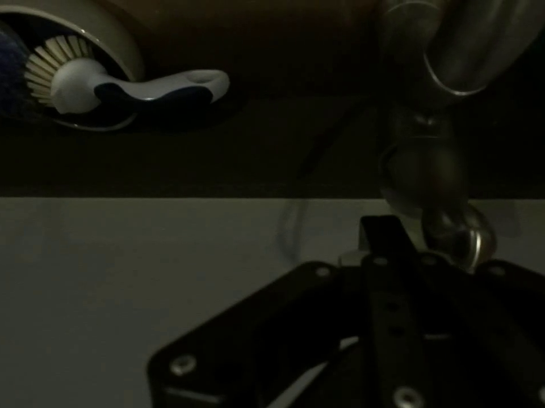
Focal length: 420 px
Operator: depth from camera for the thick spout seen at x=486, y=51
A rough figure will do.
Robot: ~13 cm
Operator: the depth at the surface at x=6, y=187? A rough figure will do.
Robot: ~43 cm
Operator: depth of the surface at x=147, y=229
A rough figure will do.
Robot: ~39 cm
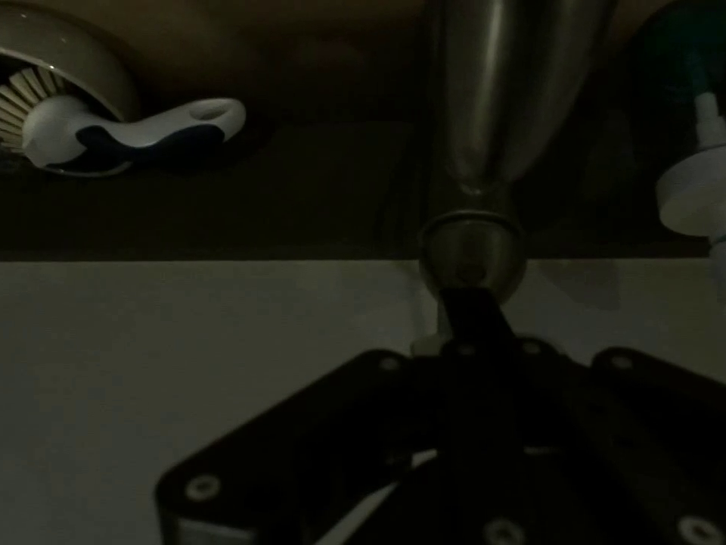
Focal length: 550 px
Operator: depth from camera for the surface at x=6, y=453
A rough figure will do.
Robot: ~39 cm
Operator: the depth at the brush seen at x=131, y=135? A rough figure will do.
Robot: ~35 cm
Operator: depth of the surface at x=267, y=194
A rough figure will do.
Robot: ~40 cm
